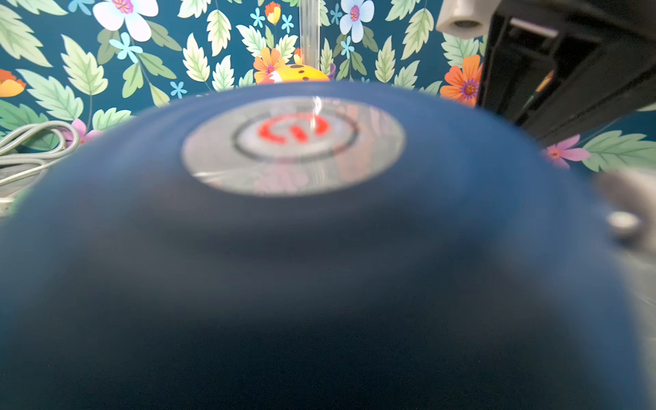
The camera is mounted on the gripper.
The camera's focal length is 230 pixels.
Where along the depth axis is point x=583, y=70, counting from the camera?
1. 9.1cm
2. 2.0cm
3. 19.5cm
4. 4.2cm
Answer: 1. 9.1cm
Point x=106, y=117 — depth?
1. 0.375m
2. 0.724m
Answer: 1. 0.375m
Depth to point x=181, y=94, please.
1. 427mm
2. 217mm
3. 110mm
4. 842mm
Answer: 1. 427mm
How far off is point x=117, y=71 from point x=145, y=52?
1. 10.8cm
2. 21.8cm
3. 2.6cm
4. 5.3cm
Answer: 4. 5.3cm
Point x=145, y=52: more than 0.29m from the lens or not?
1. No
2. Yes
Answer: 2. Yes
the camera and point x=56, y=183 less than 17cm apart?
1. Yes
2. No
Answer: 1. Yes
